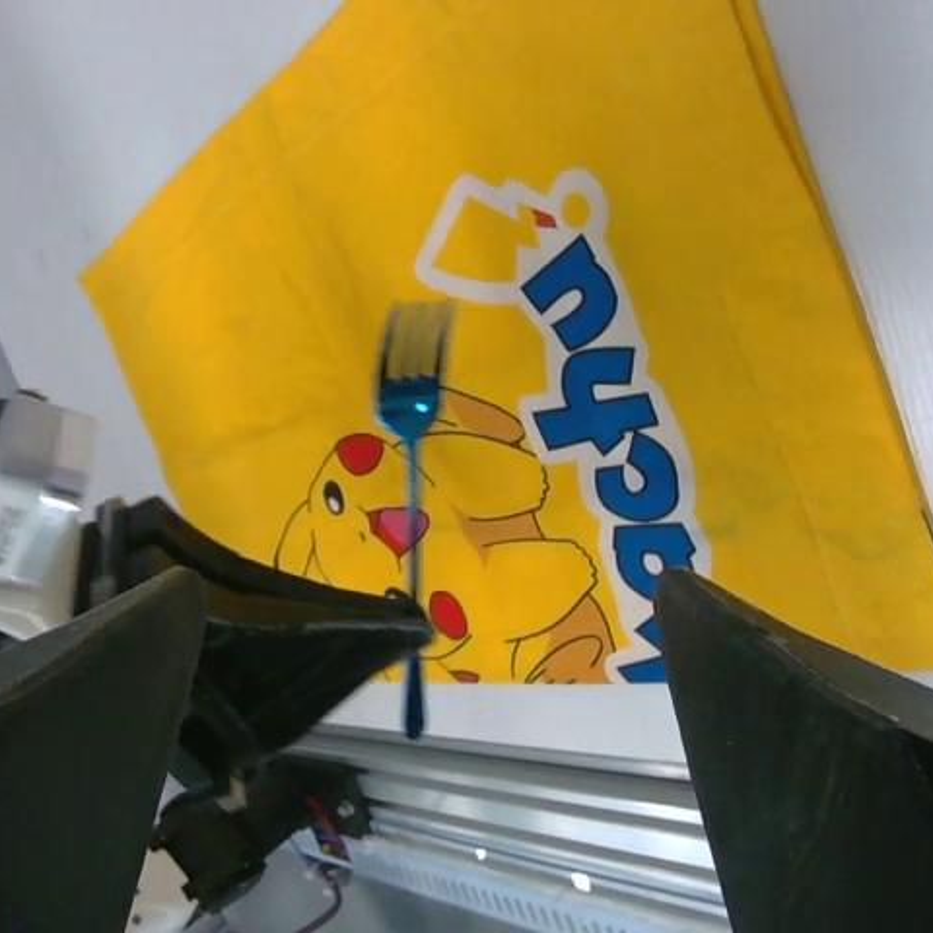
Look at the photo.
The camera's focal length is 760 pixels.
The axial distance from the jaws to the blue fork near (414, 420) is 0.104 m.
